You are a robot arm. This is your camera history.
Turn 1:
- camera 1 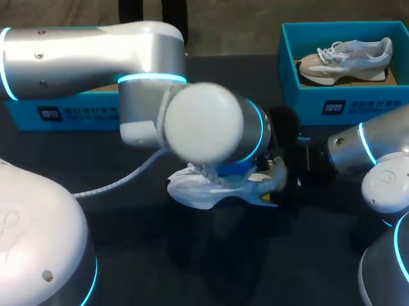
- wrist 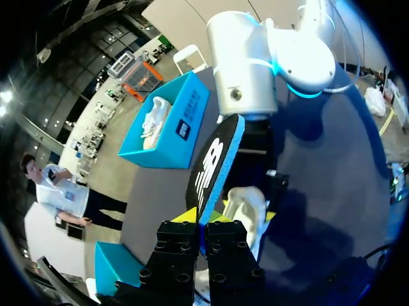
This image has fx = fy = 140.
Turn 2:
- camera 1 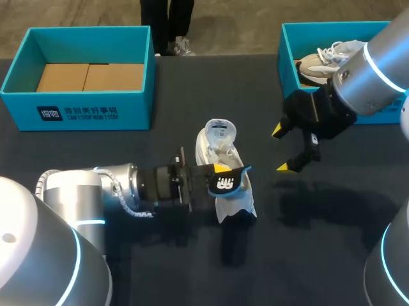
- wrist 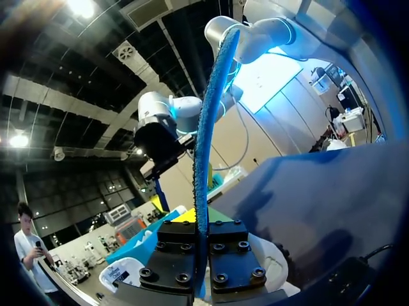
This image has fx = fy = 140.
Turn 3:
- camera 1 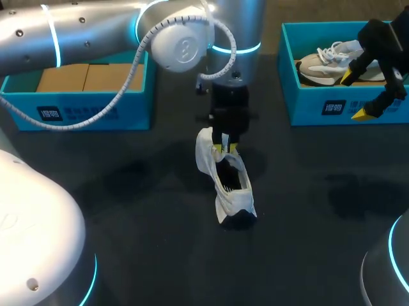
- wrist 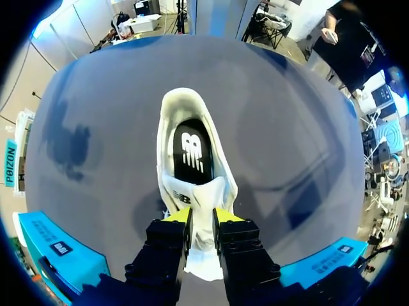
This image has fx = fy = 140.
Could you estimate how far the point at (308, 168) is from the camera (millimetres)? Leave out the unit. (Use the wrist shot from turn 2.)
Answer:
342
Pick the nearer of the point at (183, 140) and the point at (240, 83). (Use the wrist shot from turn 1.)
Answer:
point at (240, 83)
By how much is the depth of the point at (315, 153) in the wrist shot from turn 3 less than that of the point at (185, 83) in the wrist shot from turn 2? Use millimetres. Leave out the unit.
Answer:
5260
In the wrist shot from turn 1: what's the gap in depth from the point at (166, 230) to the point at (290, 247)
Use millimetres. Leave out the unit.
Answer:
113
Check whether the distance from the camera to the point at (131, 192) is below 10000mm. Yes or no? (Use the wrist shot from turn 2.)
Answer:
yes
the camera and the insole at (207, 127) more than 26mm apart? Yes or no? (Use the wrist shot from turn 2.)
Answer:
yes
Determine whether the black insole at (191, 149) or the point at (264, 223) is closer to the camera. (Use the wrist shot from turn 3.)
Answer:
black insole at (191, 149)
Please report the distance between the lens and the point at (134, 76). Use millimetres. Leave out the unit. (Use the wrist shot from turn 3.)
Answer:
259
